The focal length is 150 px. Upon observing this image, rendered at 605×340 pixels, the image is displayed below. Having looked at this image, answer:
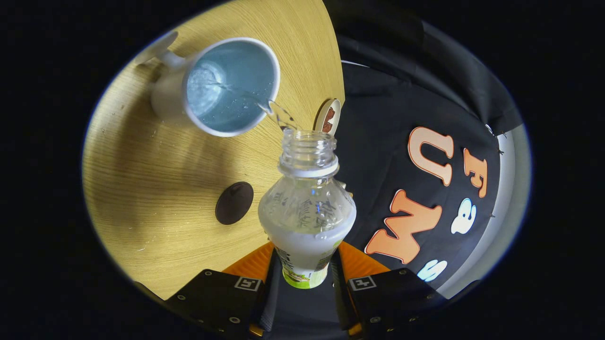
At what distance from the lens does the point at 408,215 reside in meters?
0.571

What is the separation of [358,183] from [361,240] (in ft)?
0.970

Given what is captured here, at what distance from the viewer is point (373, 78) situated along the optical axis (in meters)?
0.709

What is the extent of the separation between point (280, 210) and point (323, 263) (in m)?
0.067

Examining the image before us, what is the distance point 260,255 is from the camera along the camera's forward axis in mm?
106

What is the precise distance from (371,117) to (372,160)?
10.64 inches

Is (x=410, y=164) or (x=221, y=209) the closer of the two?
(x=221, y=209)

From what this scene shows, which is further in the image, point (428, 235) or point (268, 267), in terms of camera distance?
point (428, 235)

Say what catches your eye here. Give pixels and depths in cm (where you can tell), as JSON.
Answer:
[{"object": "wooden tabletop", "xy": [151, 189]}, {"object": "dark round coaster", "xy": [234, 203], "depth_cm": 26.9}, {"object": "clear uncapped bottle", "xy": [307, 208]}, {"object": "white mug", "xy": [222, 85]}]

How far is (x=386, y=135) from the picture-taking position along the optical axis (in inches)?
26.31

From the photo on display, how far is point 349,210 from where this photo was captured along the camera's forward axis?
8.7 centimetres

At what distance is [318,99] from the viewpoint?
1.324ft

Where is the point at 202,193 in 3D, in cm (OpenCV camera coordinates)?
(-15.3, 2.9, 18.8)

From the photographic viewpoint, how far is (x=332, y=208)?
82mm

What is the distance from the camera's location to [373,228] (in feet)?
1.965

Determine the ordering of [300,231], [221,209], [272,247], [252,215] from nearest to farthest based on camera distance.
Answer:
[300,231], [272,247], [221,209], [252,215]

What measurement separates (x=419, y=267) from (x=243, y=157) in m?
0.965

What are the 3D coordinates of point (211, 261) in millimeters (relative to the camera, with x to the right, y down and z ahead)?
(-219, 227, 253)
